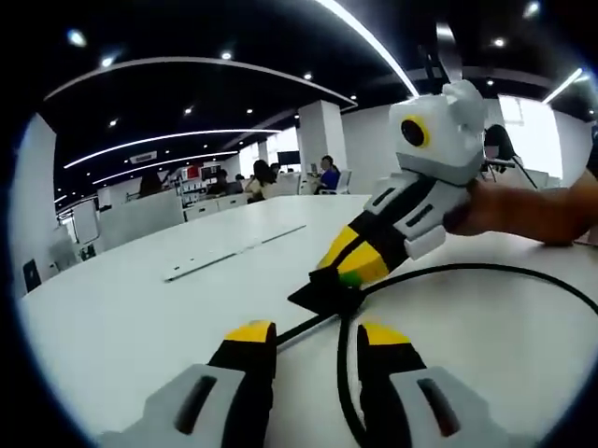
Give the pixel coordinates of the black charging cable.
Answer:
[467, 268]

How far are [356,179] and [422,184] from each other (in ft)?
17.503

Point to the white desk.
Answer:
(121, 317)

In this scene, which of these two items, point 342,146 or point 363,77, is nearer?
point 363,77

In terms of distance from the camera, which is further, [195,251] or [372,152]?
[372,152]

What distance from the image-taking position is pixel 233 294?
0.190 m

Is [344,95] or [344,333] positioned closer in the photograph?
[344,333]

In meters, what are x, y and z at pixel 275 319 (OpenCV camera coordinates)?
(-0.030, 0.074, 0.148)

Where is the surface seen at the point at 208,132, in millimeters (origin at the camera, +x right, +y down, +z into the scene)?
(-2755, -2607, 4283)

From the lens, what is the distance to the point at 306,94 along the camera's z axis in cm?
363.0

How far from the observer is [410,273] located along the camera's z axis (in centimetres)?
18.2

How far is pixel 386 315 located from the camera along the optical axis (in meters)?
0.134

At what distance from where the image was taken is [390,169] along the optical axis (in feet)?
14.844

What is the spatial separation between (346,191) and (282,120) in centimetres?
329.7

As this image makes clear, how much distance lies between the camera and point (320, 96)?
3.782 metres

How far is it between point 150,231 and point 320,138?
4128 mm

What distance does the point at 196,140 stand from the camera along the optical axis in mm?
4881

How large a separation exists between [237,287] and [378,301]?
150 millimetres

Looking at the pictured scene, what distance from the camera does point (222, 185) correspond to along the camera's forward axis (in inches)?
121.61
